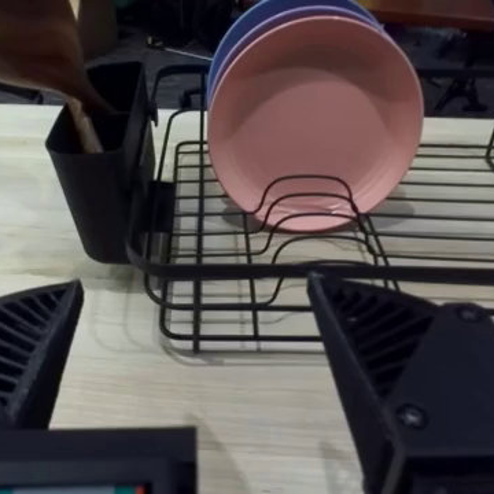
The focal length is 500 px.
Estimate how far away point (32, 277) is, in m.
0.41
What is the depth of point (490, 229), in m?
0.46
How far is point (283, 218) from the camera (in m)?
0.45
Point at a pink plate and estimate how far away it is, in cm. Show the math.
Pixel: (317, 102)
Edges: (216, 175), (414, 70)
Span in pixels = √((414 - 216)² + (175 - 70)²) = 224 px
Actual span ≈ 17.4 cm
Depth = focal length · actual span / span in pixels = 500 · 17.4 / 224 = 38.8 cm
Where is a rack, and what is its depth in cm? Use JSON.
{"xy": [482, 235], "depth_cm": 45.1}
